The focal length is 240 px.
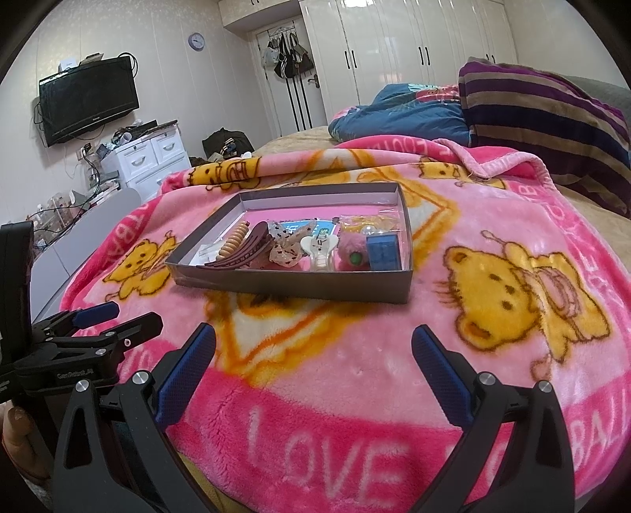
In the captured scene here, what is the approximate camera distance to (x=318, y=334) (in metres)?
0.211

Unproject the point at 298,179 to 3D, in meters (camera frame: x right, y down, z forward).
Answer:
(-0.039, -0.199, 0.572)

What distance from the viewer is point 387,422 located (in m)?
0.133

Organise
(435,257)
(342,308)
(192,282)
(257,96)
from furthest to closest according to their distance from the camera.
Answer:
(257,96) > (192,282) > (435,257) > (342,308)

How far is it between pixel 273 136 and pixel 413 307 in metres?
3.663

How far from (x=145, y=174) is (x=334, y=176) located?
1.298 metres

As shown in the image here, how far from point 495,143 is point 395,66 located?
225.3 centimetres

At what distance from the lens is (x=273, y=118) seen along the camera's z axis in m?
3.075

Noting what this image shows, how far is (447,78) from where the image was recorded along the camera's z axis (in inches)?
67.62

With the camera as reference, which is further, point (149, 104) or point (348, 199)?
point (149, 104)

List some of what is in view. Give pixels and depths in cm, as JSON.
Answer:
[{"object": "box", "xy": [300, 286], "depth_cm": 23.6}, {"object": "pink blanket", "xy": [355, 375], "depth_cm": 17.2}]

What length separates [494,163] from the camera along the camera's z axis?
0.398m

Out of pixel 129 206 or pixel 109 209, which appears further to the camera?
pixel 129 206

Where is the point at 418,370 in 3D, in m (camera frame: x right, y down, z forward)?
(0.080, 0.084, 0.159)

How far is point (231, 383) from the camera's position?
18.0cm

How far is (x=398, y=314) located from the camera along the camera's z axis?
0.688 ft

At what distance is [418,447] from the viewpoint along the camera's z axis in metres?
0.111

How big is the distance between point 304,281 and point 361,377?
0.104 metres
